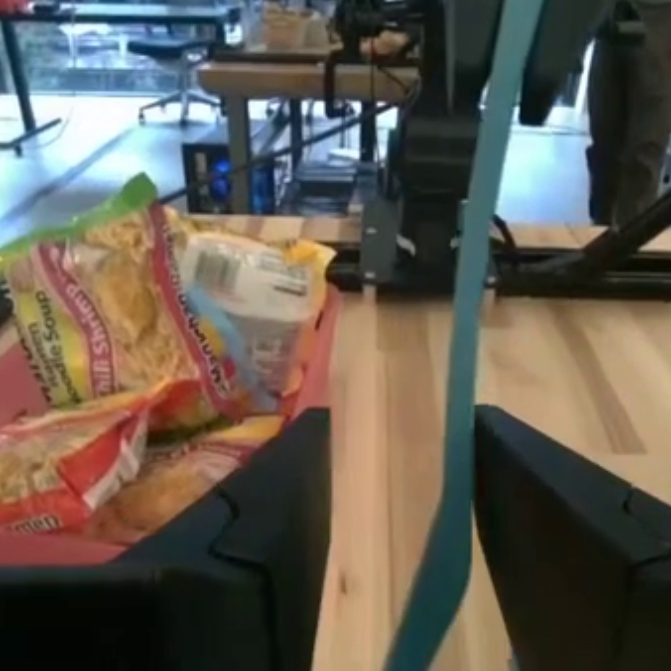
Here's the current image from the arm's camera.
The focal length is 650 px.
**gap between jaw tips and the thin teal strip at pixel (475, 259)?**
3.3 centimeters.

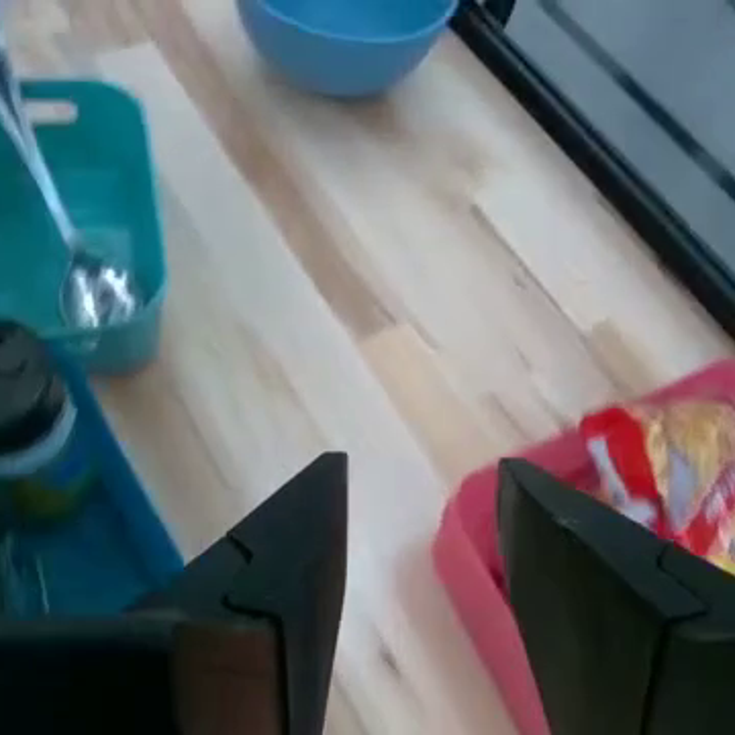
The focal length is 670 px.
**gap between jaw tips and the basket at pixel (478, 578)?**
17.5 centimeters.

